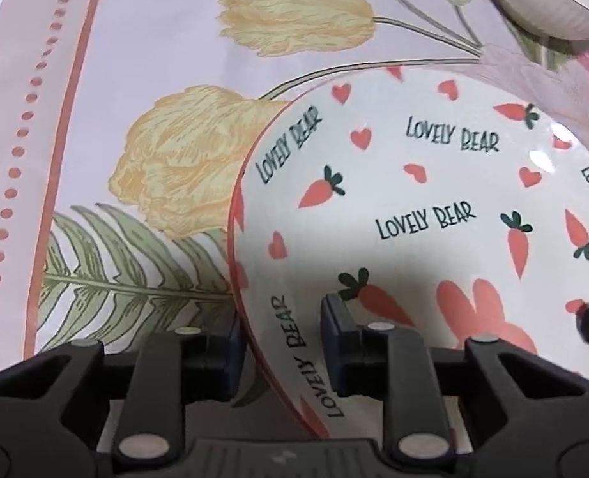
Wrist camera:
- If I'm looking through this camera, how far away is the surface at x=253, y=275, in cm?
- Maybe 15.5 centimeters.
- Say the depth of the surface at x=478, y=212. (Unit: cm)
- Estimated at 20.9 centimeters.
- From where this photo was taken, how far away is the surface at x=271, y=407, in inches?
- It's roughly 6.9 inches from the lens.
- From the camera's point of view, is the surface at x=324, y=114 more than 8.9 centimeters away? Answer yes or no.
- yes
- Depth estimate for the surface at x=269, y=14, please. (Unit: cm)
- I'd estimate 24.1 centimeters.
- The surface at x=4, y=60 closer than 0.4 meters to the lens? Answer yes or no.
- yes
